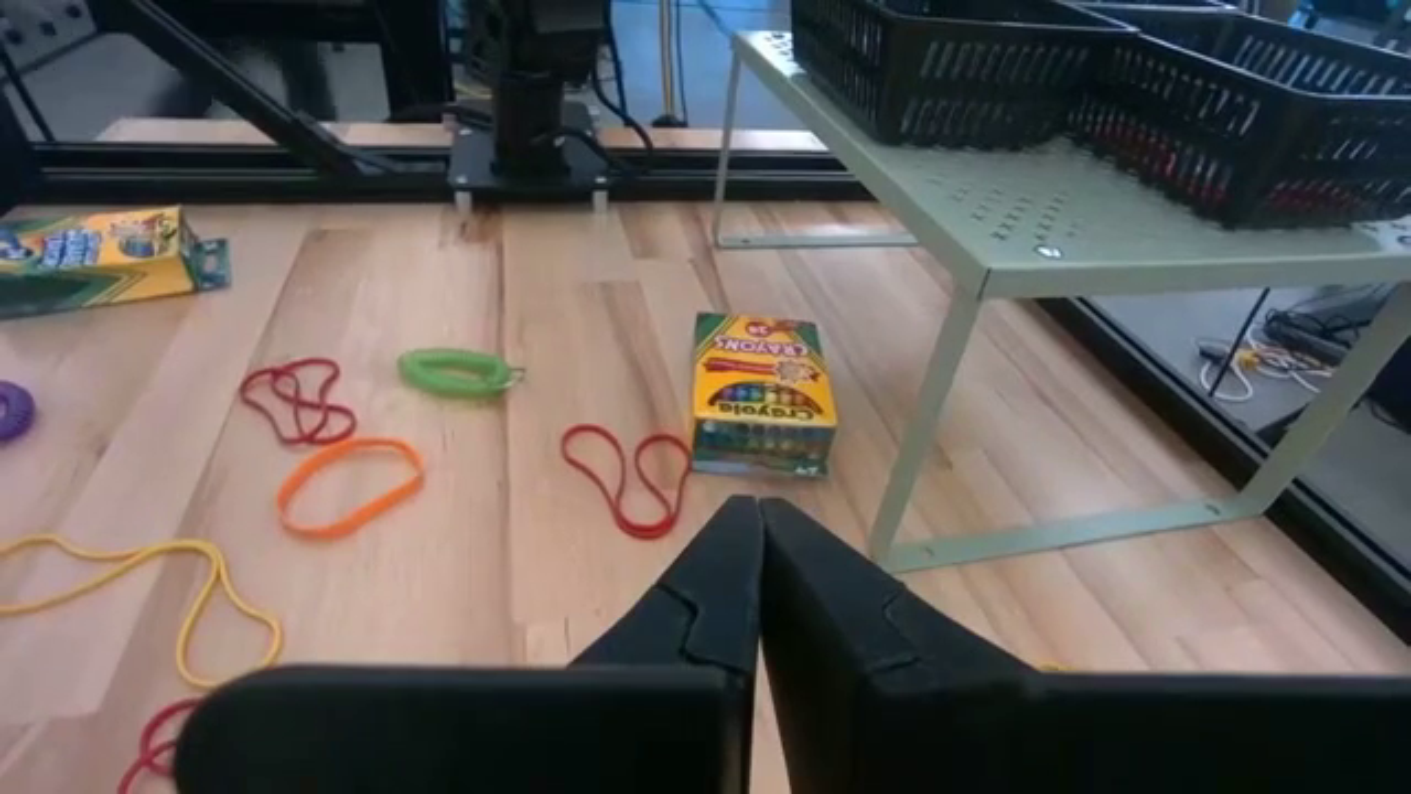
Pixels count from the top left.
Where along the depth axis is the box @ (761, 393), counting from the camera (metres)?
It's about 0.375 metres away.
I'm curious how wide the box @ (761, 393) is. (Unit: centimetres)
Best guess: 7.4 centimetres.
